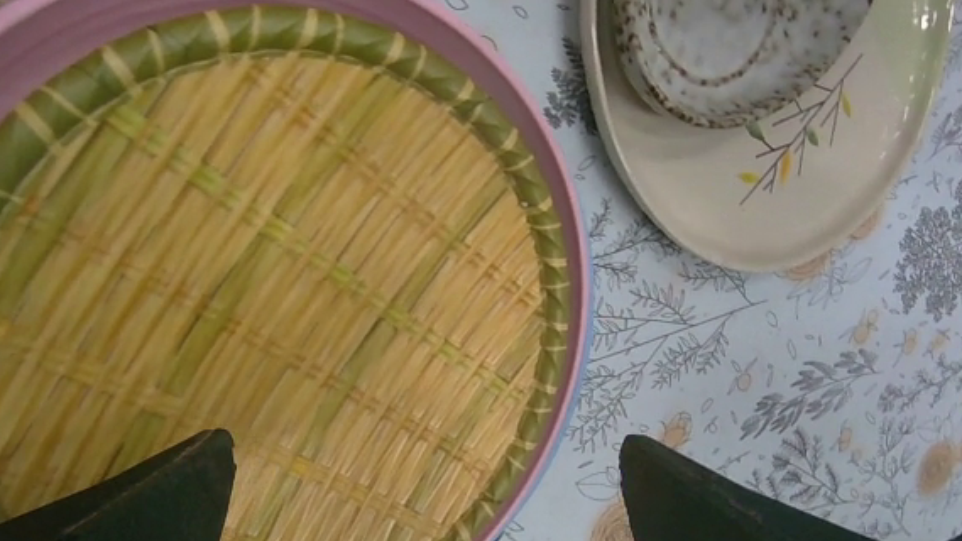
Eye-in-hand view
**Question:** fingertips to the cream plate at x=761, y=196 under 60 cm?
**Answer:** yes

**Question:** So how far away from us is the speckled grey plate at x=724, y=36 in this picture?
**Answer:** roughly 25.4 cm

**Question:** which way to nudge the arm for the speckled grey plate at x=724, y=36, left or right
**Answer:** right

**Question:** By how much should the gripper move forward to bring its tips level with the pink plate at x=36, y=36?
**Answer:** roughly 4.7 cm

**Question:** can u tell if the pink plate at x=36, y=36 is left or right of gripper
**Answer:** left

